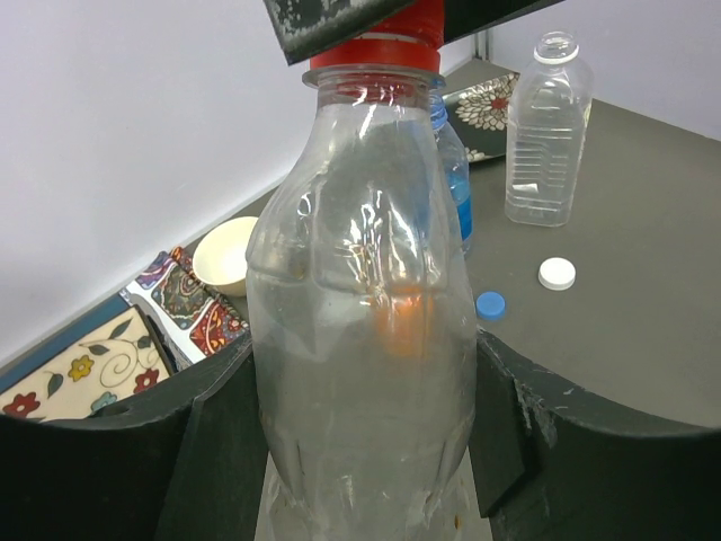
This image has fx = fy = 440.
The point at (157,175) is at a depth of 25.5 inches.
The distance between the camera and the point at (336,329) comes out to 3.6 inches.
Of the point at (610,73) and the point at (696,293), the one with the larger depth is the point at (610,73).
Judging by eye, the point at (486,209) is 24.1 inches from the camera.
